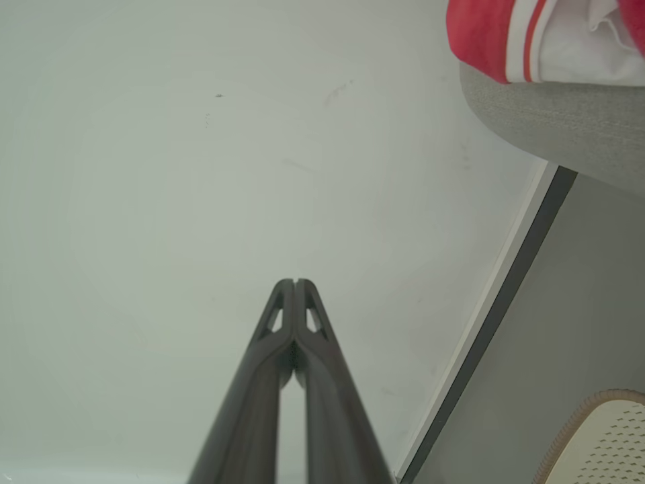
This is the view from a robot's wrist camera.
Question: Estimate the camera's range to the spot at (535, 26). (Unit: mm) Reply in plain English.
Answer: From where the picture was taken, the spot at (535, 26) is about 169 mm away.

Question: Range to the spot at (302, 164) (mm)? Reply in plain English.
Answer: The estimated depth of the spot at (302, 164) from the camera is 519 mm.

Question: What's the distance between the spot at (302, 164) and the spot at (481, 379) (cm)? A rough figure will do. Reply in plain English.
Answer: As the crow flies, the spot at (302, 164) to the spot at (481, 379) is 64 cm.

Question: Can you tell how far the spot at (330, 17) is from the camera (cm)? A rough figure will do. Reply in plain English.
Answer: The range from the camera to the spot at (330, 17) is 44 cm.

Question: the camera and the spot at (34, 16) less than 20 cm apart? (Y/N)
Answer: N.

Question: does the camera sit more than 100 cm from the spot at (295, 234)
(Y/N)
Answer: N.

